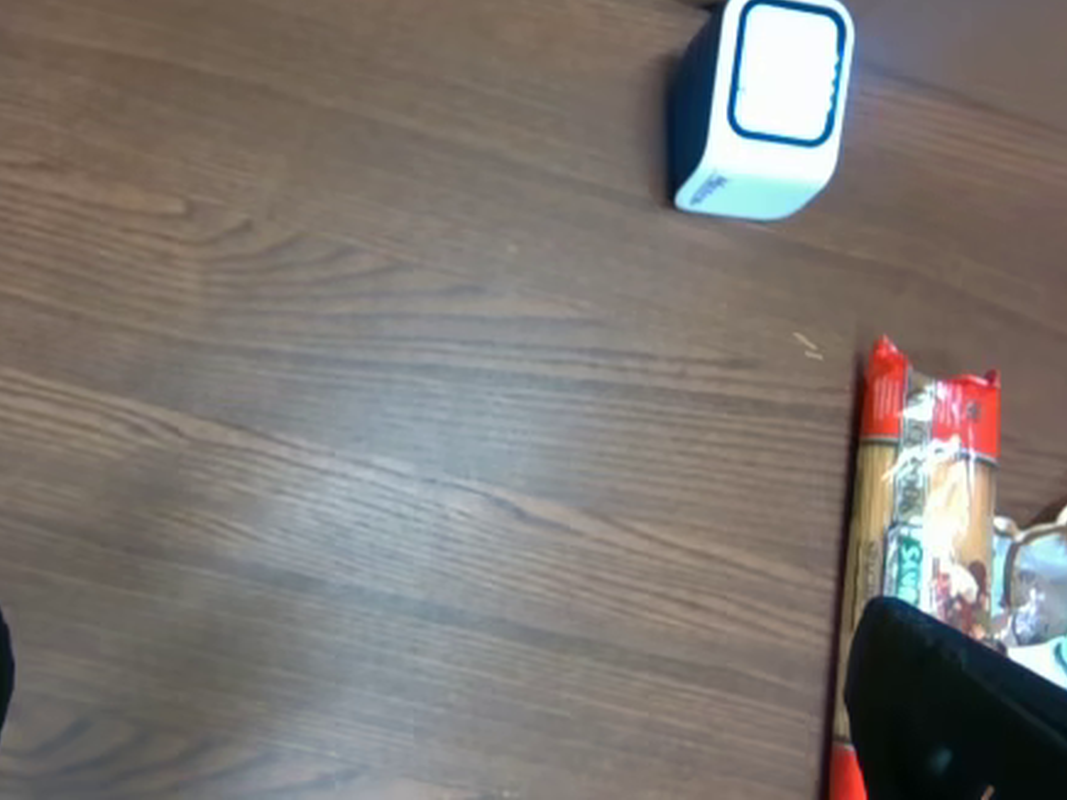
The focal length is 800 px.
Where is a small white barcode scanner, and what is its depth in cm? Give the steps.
Location: (759, 91)
Opposite edges: (670, 89), (842, 114)
Apparent span = √((842 - 670)² + (114 - 89)²) = 174 px
Physical span ≈ 10.7 cm
Distance = focal length × physical span / apparent span = 800 × 10.7 / 174 = 49.2 cm
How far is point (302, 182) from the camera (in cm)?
48.5
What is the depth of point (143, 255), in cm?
45.6
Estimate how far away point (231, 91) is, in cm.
48.9
